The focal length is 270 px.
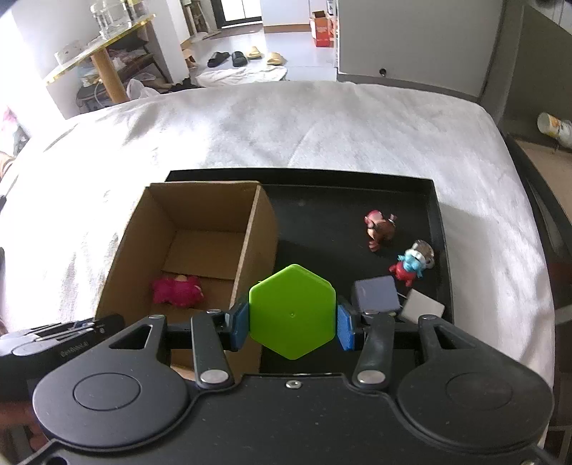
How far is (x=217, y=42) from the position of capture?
7.413 feet

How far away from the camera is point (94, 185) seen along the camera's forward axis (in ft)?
1.636

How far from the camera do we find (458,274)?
30.8 centimetres

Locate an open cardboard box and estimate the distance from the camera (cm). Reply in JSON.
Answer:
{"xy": [257, 229], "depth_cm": 26.4}

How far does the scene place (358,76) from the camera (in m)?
1.406

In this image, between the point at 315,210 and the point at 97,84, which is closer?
the point at 315,210

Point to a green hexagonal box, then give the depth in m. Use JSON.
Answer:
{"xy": [292, 311], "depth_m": 0.124}

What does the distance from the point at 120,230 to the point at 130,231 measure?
0.175 m

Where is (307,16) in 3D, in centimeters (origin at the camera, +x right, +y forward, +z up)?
(14.1, 201.2, 221.1)

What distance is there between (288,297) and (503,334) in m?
0.319

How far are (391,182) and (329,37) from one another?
6.937 ft

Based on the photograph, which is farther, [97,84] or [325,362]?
[97,84]

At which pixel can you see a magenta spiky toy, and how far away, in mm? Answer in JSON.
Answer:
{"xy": [177, 289], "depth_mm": 295}

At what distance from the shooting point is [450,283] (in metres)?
0.276

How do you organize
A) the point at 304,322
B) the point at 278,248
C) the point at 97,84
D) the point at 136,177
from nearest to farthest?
the point at 304,322 → the point at 278,248 → the point at 136,177 → the point at 97,84

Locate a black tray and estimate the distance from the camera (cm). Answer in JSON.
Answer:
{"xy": [438, 221], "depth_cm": 32.6}

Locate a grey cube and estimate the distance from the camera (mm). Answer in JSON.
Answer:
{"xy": [375, 295], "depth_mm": 268}

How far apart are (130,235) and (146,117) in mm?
544

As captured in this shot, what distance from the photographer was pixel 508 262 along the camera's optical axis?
29.9cm

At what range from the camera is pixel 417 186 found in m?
0.368

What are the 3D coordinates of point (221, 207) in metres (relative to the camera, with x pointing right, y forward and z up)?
(-0.089, 0.318, 0.033)

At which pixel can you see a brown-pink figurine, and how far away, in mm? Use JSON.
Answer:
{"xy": [381, 226], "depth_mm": 327}

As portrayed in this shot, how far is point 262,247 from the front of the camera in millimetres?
279
